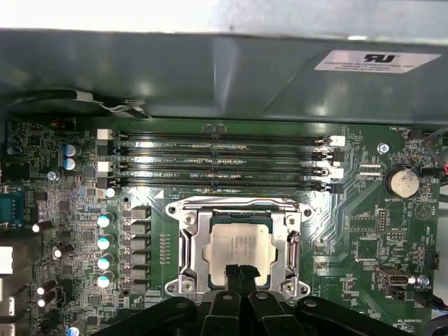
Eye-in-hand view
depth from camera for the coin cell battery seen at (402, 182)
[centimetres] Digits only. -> 19.0
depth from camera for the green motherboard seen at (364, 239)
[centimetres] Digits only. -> 19.7
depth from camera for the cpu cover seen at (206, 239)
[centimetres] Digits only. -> 18.7
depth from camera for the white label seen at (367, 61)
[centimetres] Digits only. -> 8.1
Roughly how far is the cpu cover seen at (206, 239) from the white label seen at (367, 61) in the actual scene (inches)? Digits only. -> 5.6
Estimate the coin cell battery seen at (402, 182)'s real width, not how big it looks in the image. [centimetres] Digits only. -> 2.3
